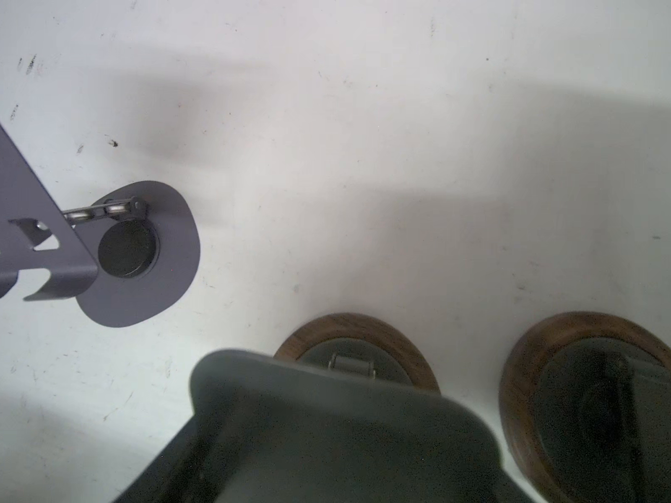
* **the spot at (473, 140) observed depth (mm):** 177
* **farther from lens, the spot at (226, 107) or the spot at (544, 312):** spot at (226, 107)
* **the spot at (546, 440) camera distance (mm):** 138
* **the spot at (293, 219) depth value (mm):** 171
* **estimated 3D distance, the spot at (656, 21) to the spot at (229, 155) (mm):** 287
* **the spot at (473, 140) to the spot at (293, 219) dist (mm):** 120
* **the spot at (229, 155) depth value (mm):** 181
